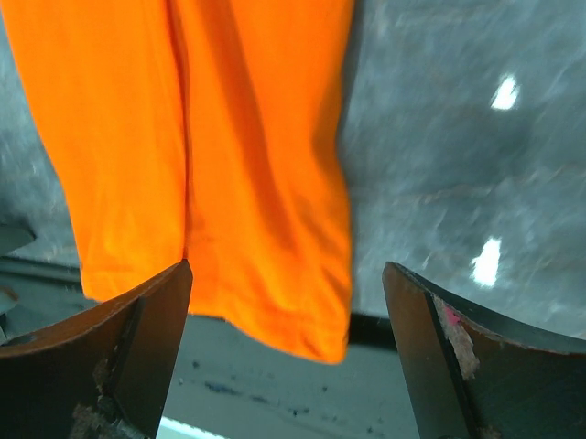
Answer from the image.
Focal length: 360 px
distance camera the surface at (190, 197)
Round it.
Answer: About 19 centimetres
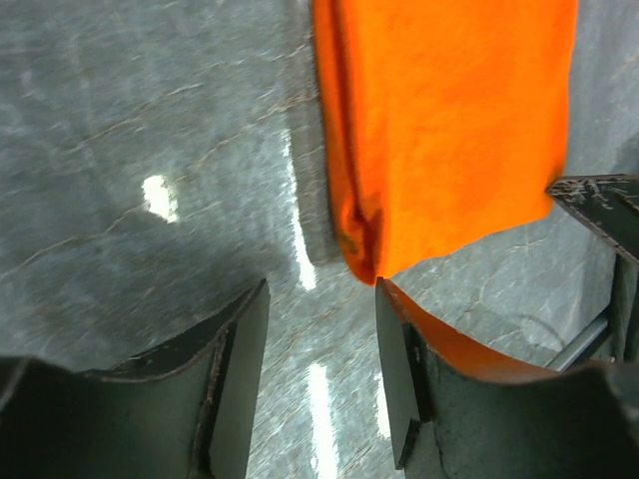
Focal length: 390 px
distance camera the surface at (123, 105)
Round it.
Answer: About 11 centimetres
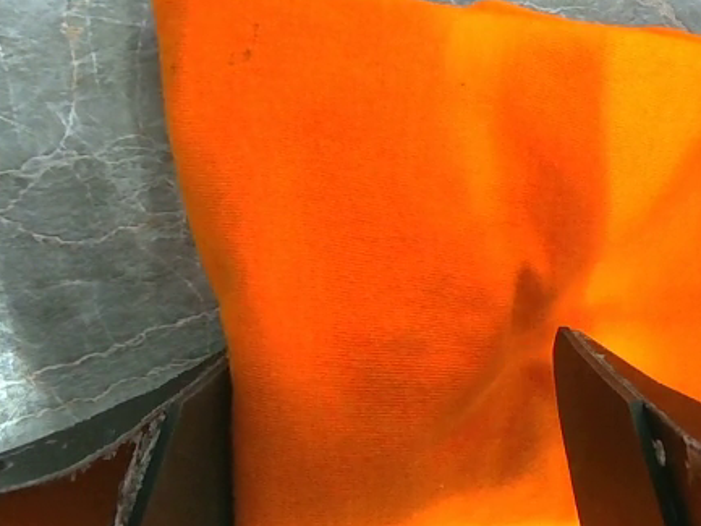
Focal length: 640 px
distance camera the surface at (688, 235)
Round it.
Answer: About 16 centimetres
